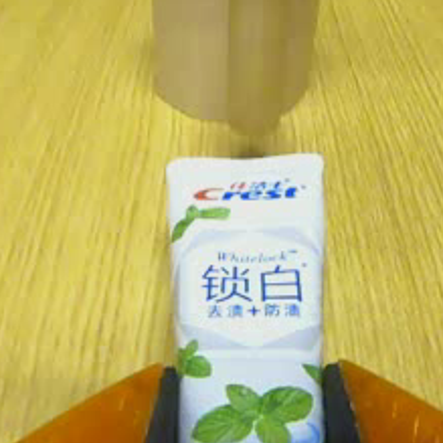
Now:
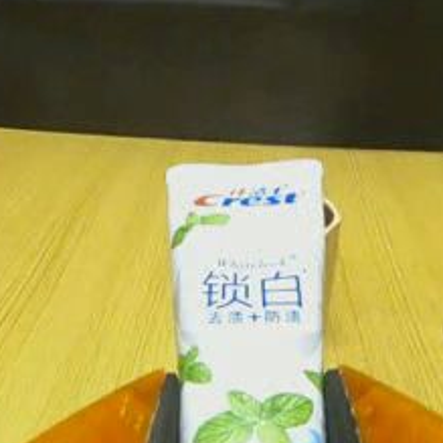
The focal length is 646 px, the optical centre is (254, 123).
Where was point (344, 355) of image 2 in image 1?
[335, 98]
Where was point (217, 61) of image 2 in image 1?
out of view
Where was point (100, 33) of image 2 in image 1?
out of view
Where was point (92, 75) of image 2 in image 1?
out of view
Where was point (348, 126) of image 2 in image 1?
out of view
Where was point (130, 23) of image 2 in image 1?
out of view
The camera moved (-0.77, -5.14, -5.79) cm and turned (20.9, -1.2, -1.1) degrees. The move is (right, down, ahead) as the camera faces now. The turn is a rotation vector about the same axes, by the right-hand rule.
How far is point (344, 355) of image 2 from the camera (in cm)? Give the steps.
In image 1: (335, 98)
Lens distortion: too large to triangulate
Depth ≈ 32.7 cm
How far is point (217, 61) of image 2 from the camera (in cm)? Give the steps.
In image 1: out of view, so can't triangulate
Depth ≈ 67.9 cm
